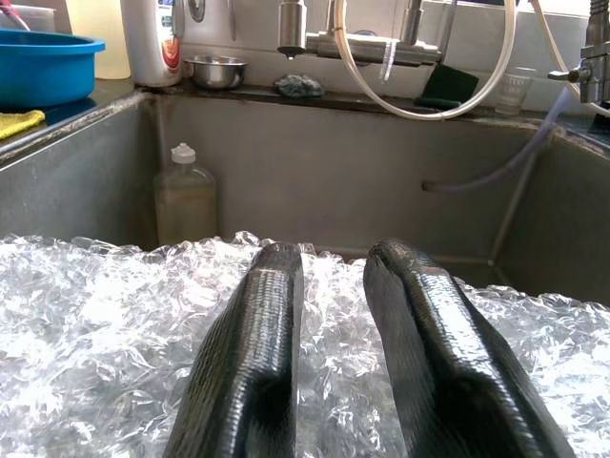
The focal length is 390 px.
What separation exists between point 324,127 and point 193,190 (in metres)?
0.195

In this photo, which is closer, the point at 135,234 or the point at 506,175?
the point at 135,234

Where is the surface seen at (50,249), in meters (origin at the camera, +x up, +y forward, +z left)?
(-0.008, 0.134, 0.092)

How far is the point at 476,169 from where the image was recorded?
54.3cm

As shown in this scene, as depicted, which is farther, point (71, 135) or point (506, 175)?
point (506, 175)

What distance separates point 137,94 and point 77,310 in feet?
1.359

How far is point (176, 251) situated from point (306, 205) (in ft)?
1.422

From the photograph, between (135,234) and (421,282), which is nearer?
(421,282)

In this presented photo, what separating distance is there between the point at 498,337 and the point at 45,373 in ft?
0.354

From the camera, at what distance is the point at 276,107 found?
1.660 ft

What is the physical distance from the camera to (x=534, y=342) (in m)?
0.119

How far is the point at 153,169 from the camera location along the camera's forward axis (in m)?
0.500

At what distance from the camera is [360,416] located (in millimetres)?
94

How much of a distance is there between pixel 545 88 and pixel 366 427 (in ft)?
1.943

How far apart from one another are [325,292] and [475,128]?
474mm

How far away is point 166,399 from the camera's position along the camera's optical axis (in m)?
0.096

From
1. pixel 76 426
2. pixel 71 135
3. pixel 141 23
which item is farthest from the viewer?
pixel 141 23

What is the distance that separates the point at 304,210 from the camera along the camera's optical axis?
1.879ft

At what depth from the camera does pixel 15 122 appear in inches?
11.83

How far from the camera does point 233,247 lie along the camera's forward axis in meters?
0.144

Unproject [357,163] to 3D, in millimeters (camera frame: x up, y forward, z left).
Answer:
(90, 540, -71)

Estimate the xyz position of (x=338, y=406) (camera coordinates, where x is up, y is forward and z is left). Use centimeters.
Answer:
(-4.6, 9.6, -0.8)

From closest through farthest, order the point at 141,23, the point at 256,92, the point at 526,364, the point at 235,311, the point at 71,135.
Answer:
the point at 235,311 < the point at 526,364 < the point at 71,135 < the point at 141,23 < the point at 256,92
